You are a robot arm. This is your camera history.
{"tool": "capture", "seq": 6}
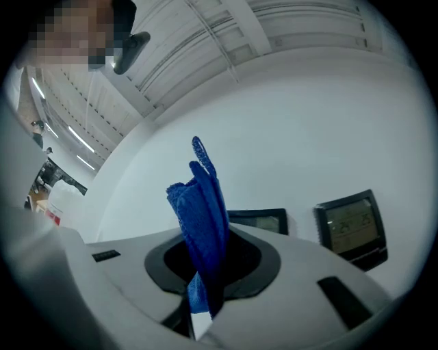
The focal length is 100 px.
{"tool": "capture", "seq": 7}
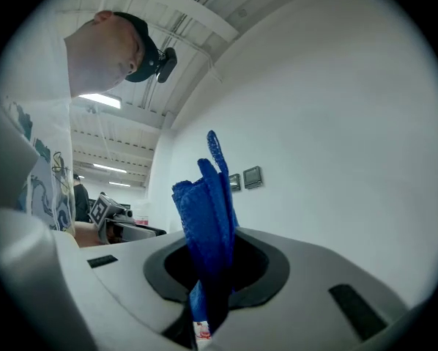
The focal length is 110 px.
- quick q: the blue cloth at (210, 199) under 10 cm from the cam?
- yes
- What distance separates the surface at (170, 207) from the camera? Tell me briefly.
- It's 145.9 cm away.
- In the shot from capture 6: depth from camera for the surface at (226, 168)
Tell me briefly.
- Depth: 20.8 cm.
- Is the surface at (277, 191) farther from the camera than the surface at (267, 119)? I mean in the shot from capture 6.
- no
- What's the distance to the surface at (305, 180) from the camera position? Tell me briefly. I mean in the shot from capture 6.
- Looks like 11.4 cm.
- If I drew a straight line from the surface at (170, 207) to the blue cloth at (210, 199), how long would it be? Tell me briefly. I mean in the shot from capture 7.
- It comes to 159.8 cm.
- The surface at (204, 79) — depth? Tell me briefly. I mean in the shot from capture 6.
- About 116.8 cm.
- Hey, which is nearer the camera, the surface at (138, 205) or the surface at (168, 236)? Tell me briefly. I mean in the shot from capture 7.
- The surface at (168, 236).
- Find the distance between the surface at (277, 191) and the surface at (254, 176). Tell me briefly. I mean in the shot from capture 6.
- Best guess: 4.6 cm.
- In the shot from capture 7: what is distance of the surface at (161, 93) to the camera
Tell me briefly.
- It's about 154.5 cm away.
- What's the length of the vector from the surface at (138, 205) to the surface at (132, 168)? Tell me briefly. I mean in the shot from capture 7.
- It's about 424.9 cm.
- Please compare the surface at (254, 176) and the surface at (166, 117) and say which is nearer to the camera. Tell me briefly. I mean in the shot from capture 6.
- Going with the surface at (254, 176).
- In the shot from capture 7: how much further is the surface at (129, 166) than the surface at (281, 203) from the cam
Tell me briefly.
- About 366.6 cm further away.
